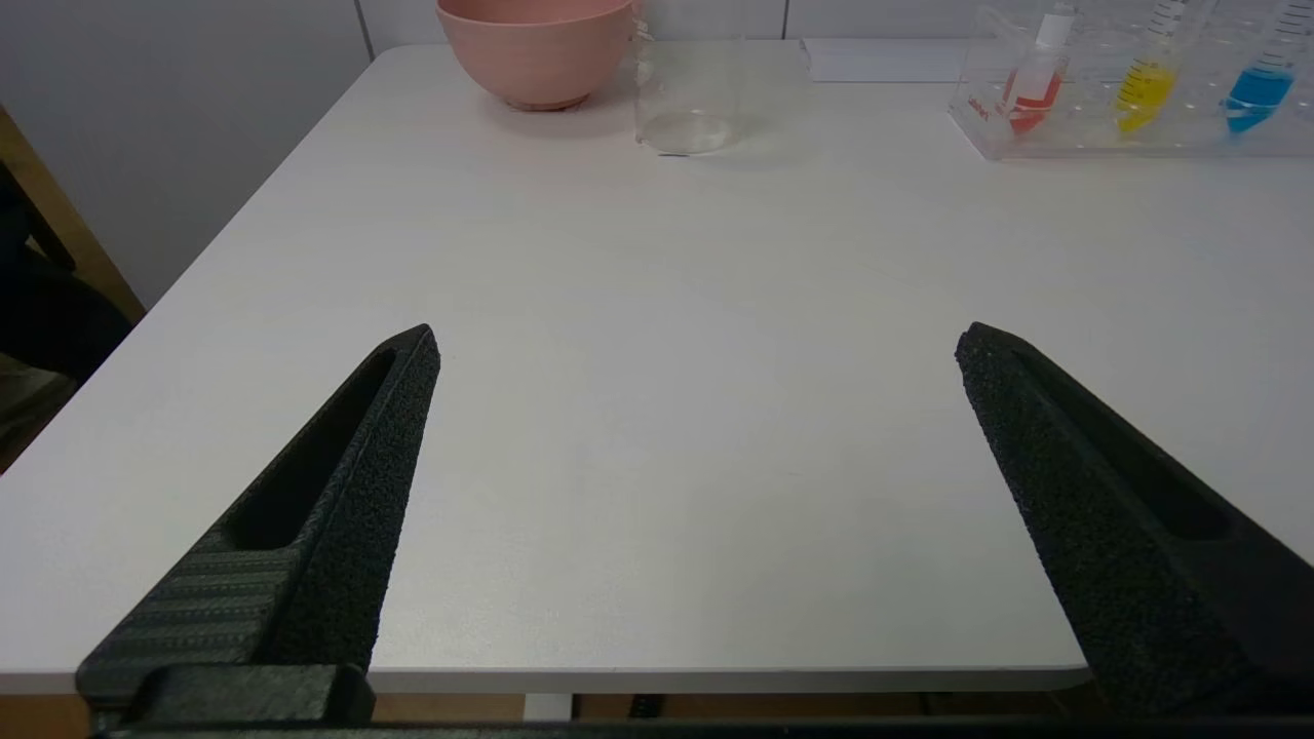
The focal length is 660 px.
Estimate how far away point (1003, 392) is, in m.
0.108
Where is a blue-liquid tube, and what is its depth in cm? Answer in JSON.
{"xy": [1266, 80], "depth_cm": 42.7}
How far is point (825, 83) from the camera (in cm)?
52.1
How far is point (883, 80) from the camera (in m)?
0.525
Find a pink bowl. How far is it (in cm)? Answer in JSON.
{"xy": [540, 47], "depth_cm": 45.5}
